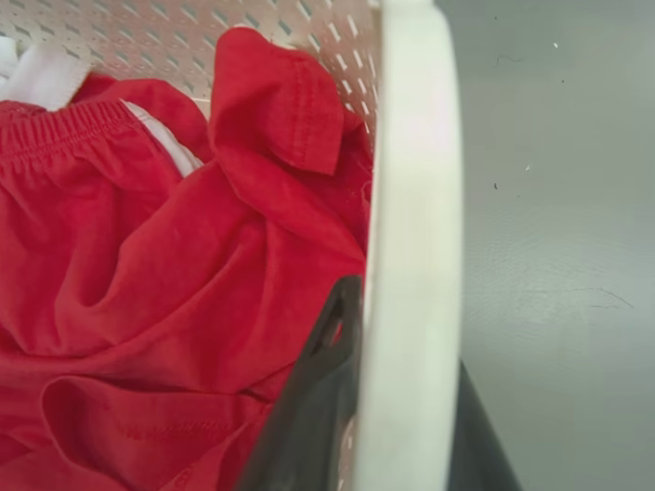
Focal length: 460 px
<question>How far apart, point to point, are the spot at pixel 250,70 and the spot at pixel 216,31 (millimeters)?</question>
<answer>39 mm</answer>
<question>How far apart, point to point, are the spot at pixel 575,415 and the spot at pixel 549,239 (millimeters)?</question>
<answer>80 mm</answer>
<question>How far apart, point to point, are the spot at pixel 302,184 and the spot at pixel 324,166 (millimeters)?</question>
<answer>11 mm</answer>
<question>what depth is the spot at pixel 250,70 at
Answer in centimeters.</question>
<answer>14.6 cm</answer>
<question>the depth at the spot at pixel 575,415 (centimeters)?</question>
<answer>18.1 cm</answer>
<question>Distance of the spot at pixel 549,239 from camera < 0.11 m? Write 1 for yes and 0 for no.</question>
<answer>0</answer>
